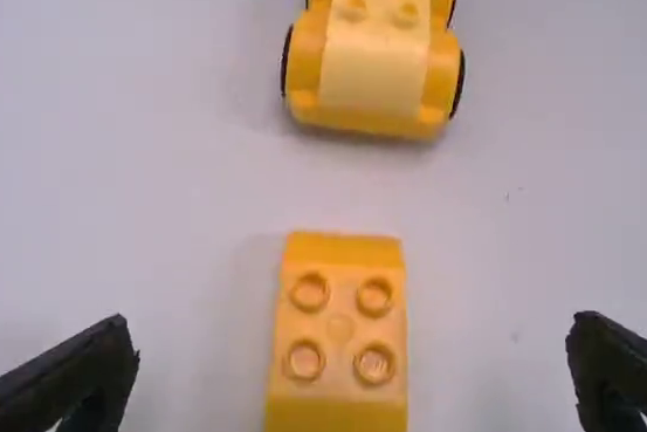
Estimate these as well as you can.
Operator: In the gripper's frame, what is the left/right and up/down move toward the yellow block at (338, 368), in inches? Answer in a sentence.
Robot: To face the yellow block at (338, 368) head-on, the hand should translate 0.1 inches left and 0.5 inches down.
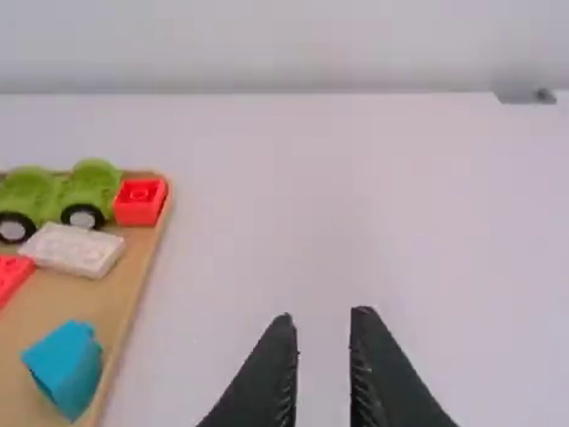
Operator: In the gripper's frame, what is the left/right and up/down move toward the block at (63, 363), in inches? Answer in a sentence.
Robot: To face the block at (63, 363) head-on, the hand should translate 5.2 inches left and 5.0 inches down.
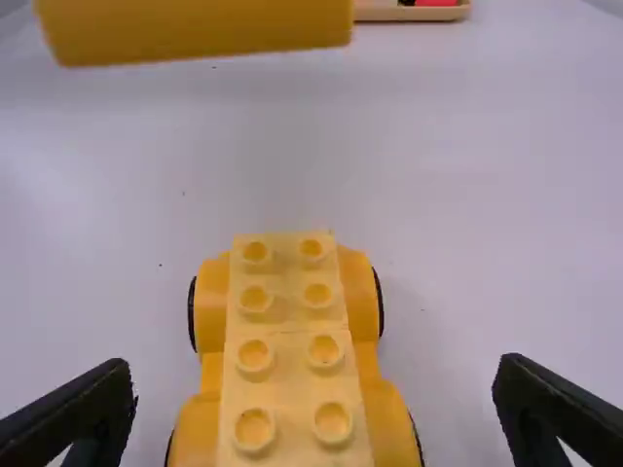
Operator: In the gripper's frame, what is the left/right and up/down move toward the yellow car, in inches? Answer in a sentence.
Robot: To face the yellow car head-on, the hand should translate 0.7 inches right and 0.3 inches down.
